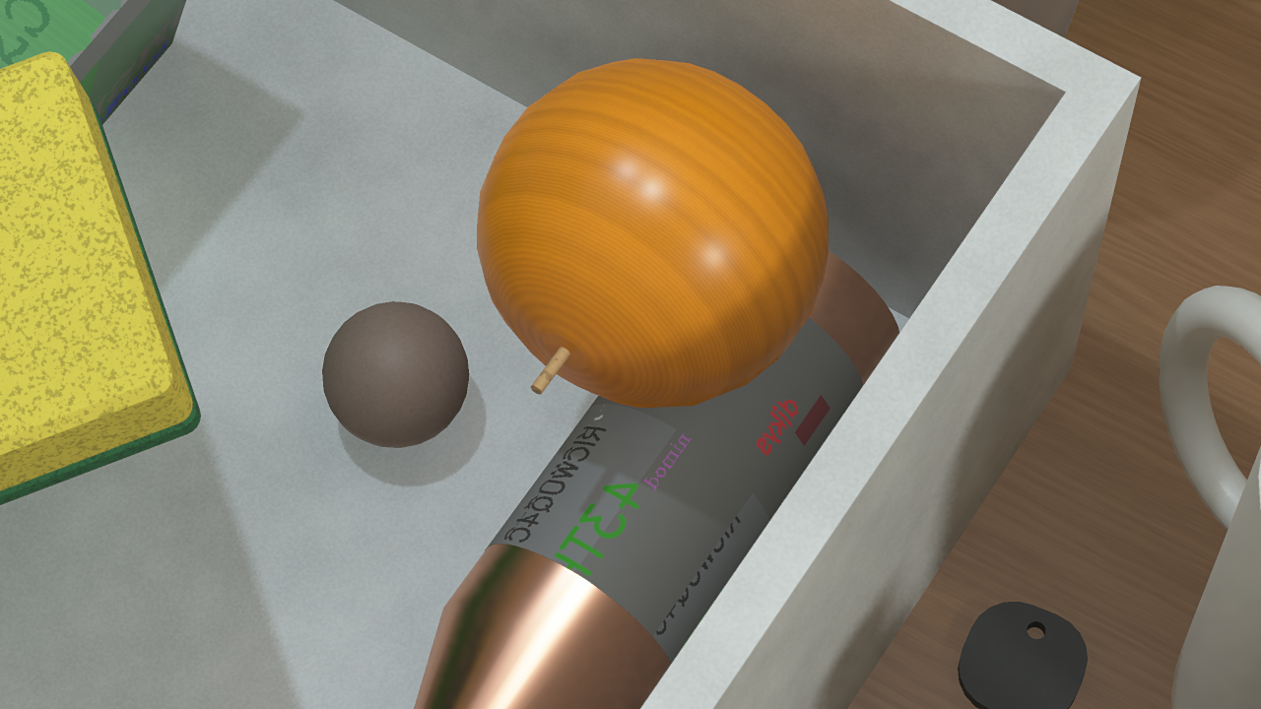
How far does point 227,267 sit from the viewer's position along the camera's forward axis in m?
0.657

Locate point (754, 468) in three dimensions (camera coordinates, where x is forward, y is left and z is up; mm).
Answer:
(586, -25, -23)

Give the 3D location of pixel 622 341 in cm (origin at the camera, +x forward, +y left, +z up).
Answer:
(54.2, 0.2, 0.2)

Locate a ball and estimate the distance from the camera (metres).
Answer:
[395, 374], 0.610 metres

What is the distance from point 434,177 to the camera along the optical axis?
26.22 inches

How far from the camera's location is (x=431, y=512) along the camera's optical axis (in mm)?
628

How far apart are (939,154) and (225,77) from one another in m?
0.189

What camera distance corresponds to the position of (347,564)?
2.042 ft

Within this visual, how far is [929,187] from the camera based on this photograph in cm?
59.3

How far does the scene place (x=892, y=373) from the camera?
50.9 cm

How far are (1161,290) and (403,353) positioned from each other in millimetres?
173

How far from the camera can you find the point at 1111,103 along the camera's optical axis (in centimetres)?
53.3

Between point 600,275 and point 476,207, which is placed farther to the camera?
point 476,207

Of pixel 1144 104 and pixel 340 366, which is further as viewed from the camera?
pixel 1144 104

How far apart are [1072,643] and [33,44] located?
249 mm

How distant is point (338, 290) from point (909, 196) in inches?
5.36

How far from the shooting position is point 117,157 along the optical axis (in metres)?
0.671

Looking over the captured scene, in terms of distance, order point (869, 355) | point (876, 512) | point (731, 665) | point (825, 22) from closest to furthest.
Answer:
point (731, 665) → point (876, 512) → point (825, 22) → point (869, 355)
